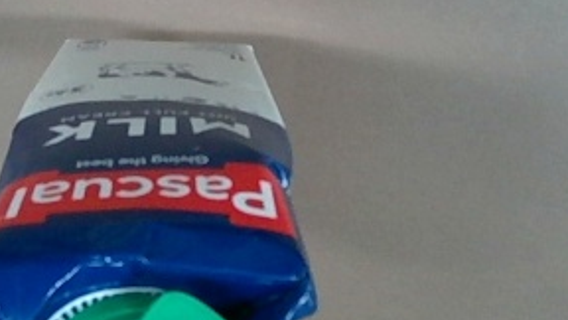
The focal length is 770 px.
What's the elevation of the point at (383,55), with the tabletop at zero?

approx. 0.0 cm

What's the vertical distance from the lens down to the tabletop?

approx. 36.0 cm

